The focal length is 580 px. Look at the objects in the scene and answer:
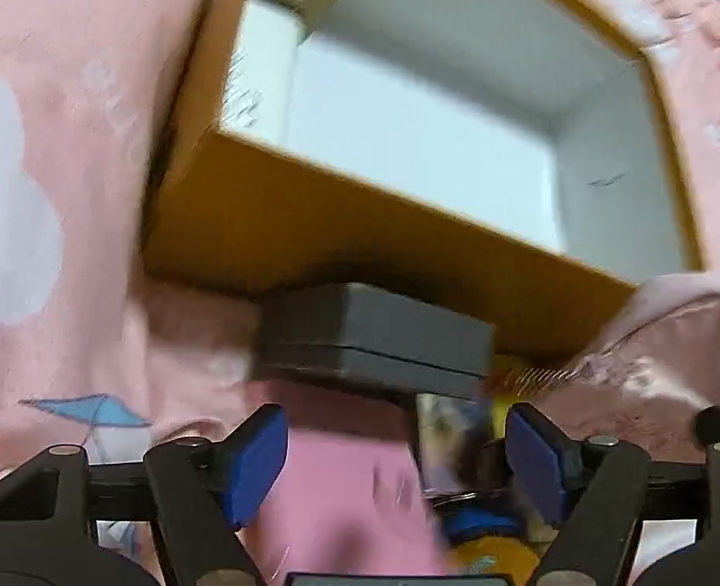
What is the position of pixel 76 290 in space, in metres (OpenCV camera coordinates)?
(-0.081, 0.000, 0.151)

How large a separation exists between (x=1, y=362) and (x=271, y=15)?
0.237m

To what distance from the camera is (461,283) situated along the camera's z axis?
23.4 centimetres

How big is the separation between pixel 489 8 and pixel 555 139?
14.7 cm

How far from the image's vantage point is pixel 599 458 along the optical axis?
9.4 centimetres

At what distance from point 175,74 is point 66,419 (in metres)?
0.152

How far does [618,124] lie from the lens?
1.261 ft

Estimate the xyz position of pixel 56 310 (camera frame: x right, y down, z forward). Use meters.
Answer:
(-0.083, 0.005, 0.142)

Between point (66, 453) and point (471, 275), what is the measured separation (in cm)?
17.2

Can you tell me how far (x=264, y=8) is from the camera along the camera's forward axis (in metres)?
0.284

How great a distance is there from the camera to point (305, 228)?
0.651ft

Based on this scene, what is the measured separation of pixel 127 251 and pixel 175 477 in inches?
4.63

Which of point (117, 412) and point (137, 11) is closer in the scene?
point (117, 412)

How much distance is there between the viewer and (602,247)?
38.2cm

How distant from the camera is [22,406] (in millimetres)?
125

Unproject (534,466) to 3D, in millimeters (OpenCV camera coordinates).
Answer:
(35, 36, 111)

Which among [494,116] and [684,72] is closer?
[494,116]

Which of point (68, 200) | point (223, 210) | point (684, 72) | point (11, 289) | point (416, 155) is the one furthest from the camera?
point (684, 72)

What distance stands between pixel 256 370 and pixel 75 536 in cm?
17.0

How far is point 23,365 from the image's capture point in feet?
0.420

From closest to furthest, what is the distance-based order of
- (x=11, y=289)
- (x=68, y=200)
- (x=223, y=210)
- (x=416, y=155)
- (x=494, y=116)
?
(x=11, y=289)
(x=68, y=200)
(x=223, y=210)
(x=416, y=155)
(x=494, y=116)

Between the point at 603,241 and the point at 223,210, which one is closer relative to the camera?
the point at 223,210

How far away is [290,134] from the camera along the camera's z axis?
0.307 m
